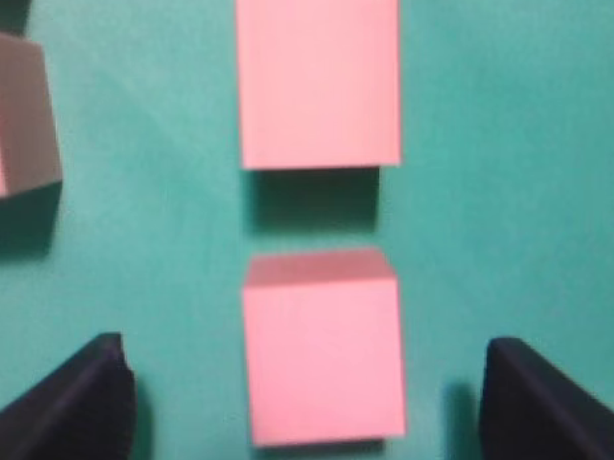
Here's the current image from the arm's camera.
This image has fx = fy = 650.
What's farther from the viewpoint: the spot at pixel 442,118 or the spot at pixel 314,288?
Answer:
The spot at pixel 442,118.
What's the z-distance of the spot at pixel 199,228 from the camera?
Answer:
Roughly 148 millimetres.
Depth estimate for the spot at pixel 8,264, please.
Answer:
Roughly 149 millimetres.
